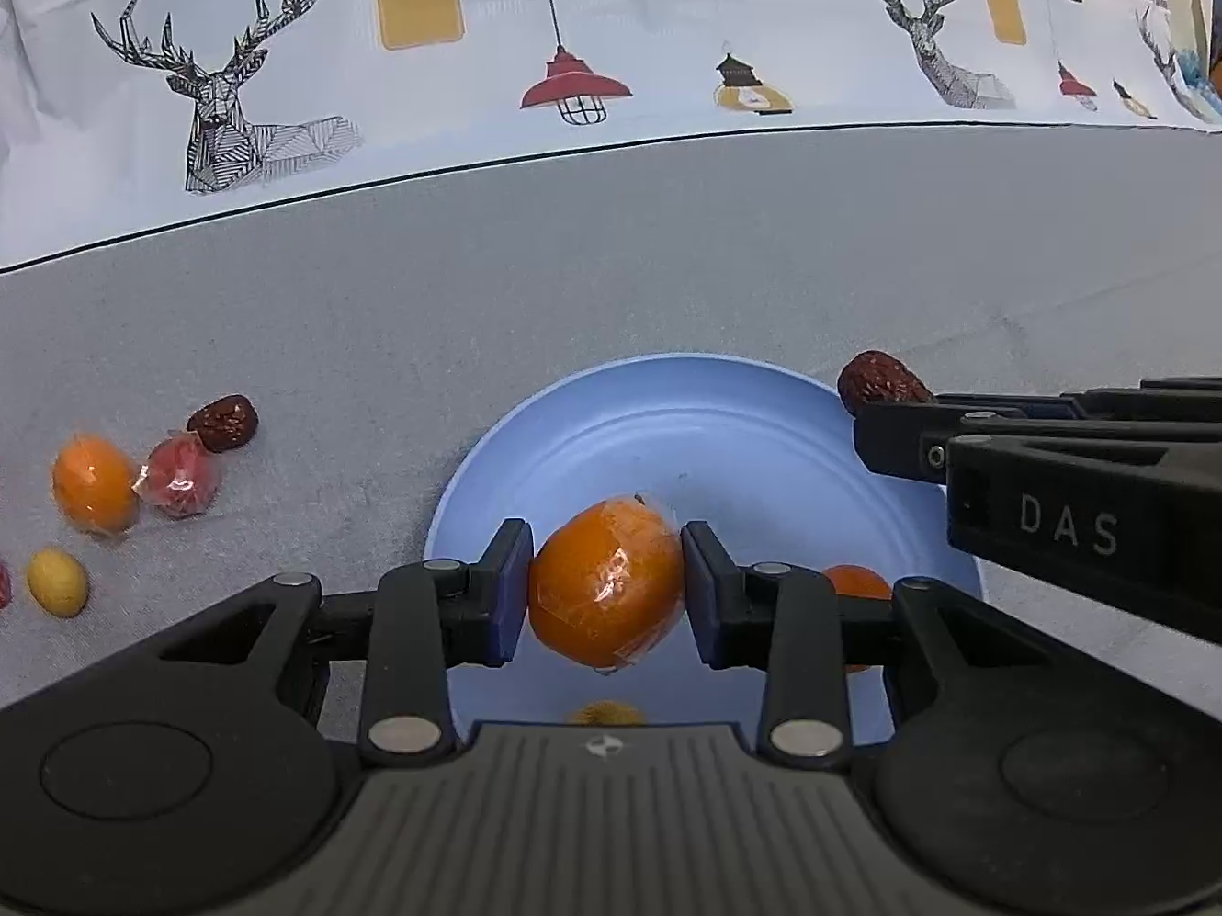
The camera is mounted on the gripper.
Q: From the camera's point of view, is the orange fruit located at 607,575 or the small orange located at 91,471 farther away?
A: The small orange is deeper.
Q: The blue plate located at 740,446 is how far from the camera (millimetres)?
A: Estimated at 278 mm.
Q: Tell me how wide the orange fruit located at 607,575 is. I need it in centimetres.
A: 3.6 cm, roughly.
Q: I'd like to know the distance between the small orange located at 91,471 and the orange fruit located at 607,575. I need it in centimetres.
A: That's roughly 22.1 cm.
